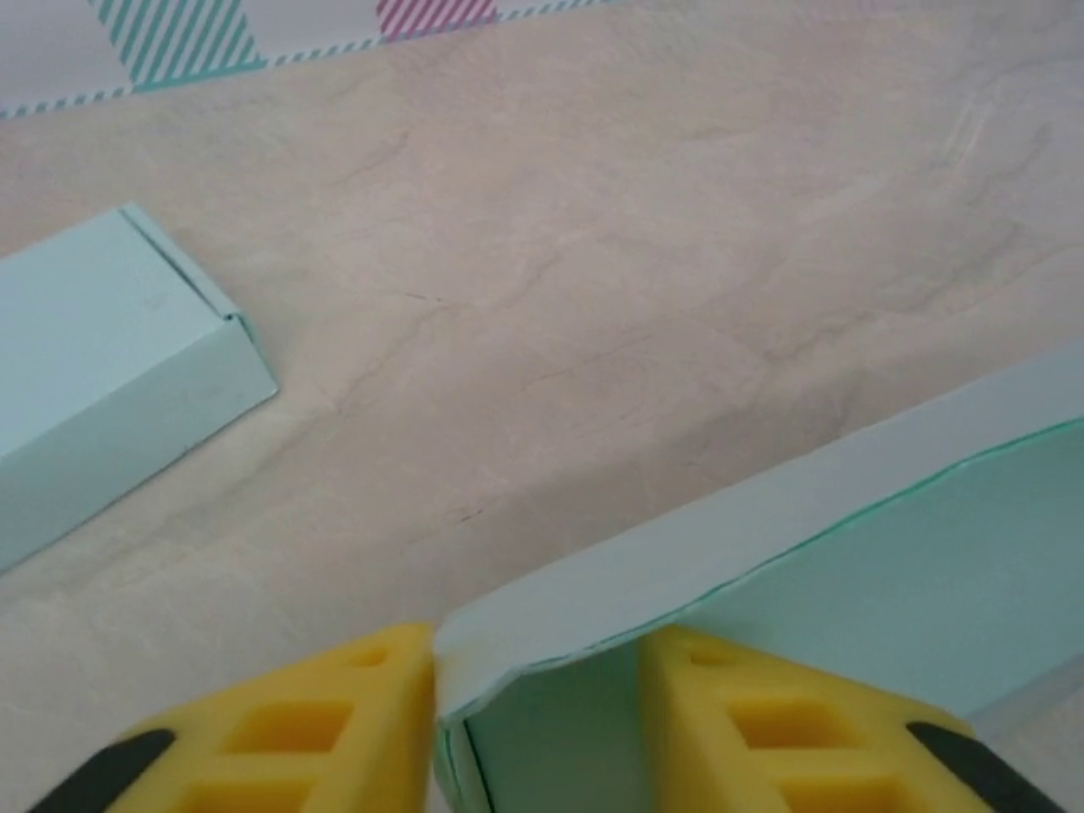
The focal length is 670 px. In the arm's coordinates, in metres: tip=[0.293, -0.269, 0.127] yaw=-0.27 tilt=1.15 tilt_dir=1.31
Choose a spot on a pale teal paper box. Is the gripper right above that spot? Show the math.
Pale teal paper box: pixel (129, 359)
Where the gripper would land: (538, 677)
Offset right in the image ≈ -0.139 m
Offset up in the image ≈ 0.126 m
Image right, in the arm's axes = (cos(yaw), sin(yaw)) = (cos(-0.27), sin(-0.27)) = (0.964, -0.267)
Image up, in the arm's axes = (-sin(yaw), cos(yaw)) = (0.267, 0.964)
Move = offset right × image right + offset up × image up = -0.139 × (0.964, -0.267) + 0.126 × (0.267, 0.964) = (-0.100, 0.159) m
New position = tip + move = (0.293, -0.269) + (-0.100, 0.159) = (0.193, -0.110) m
Distance to move = √((-0.100)² + 0.159²) = 0.188 m
Lined up (within 0.02 m)? 0.188 ≥ 0.02, so no
